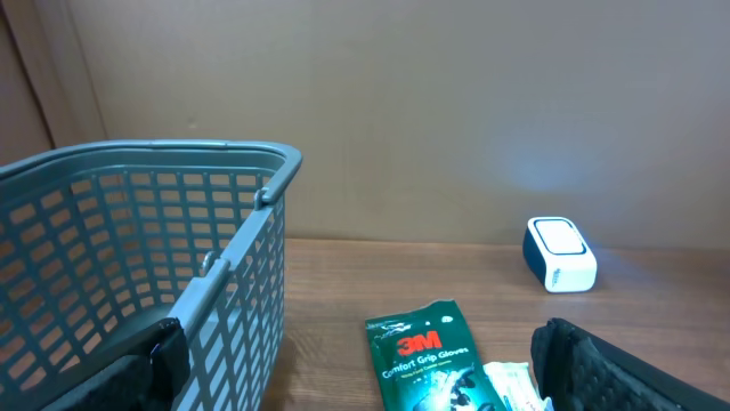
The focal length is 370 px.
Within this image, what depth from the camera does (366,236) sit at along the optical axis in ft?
2.609

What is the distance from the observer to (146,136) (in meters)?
0.735

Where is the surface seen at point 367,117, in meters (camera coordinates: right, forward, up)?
(0.003, 0.684, 0.164)

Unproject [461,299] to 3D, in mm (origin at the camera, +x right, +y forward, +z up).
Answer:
(159, 617, -156)

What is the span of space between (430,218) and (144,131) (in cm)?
60.0

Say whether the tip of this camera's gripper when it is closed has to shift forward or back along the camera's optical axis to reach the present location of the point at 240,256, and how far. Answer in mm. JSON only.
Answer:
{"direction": "forward", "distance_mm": 155}

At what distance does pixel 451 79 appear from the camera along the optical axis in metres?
0.644

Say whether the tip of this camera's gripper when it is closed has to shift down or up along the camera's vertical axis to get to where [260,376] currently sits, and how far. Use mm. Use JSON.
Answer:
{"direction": "down", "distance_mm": 147}

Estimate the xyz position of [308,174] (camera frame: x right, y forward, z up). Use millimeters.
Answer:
(-115, 742, 64)

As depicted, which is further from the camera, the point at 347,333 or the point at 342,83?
the point at 342,83

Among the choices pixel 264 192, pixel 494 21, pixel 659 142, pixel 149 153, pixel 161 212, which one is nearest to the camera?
pixel 264 192

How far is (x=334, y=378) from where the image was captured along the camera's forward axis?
0.477m

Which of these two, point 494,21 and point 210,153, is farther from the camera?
point 494,21

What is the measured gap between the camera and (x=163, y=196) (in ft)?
1.648

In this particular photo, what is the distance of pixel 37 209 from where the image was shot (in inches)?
15.62

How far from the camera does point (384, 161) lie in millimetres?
719

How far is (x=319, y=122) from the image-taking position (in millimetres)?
695

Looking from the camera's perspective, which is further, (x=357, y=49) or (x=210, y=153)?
(x=357, y=49)

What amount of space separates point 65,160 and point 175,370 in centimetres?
46.9

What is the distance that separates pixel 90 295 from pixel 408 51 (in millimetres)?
590

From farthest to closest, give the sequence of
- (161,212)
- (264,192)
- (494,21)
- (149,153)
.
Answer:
(494,21), (161,212), (149,153), (264,192)

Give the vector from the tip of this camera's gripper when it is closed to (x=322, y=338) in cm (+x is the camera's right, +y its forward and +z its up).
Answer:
(-6.3, 44.4, -15.9)

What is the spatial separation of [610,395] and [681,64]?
30.19 inches

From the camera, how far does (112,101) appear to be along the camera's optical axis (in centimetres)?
70.7

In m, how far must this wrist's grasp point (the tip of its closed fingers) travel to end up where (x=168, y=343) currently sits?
0.046

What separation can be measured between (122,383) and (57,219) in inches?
20.15

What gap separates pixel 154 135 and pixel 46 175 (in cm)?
34.0
